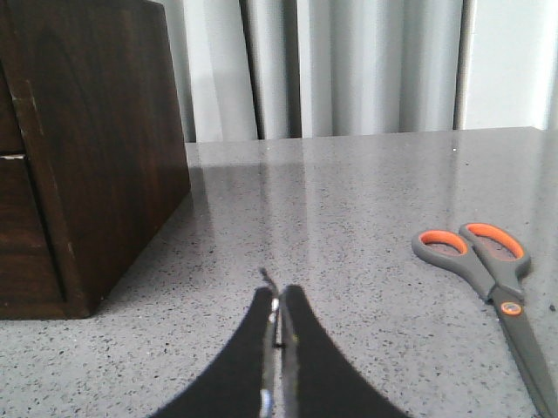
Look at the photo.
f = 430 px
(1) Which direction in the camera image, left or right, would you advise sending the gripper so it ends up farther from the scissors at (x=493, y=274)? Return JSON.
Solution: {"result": "left"}
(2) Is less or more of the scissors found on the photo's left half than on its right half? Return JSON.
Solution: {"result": "less"}
